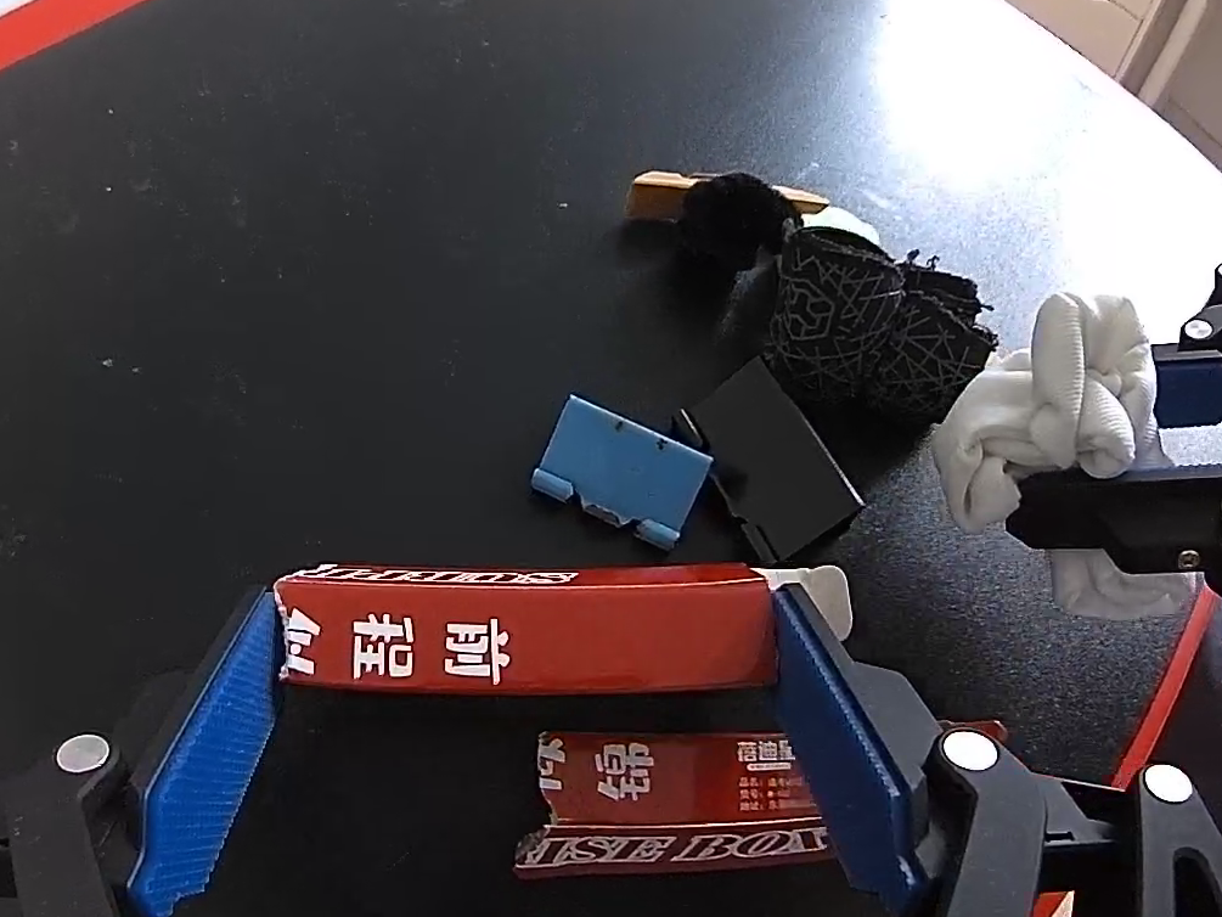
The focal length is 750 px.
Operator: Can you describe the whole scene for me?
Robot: A dark tabletop with red edging holds a loose scatter of things, including torn red printed packaging, a blue flat piece, a black flat piece and some bundled dark fabric. A gripper reaches in from the bottom around one red strip, and another at the right has a white ribbed cloth. Bright light reflects off the table at the upper right.
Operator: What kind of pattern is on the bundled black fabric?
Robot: It has thin grey lines criss-crossing at many angles.
Operator: Which of these is closer to the viewer: the black table near <155, 266> or the cloth near <1054, 415>? Tell me briefly.
Robot: Going with the cloth.
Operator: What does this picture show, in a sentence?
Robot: A gripper with blue-lined jaws is positioned around a red printed strip on a dark table scattered with small items, while another gripper at the right holds a white cloth.
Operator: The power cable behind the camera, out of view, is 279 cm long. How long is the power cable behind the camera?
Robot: 279 cm
Operator: From the camera, how far is the object near <615, 471>? Tell me briefly.
Robot: Looks like 14.9 cm.
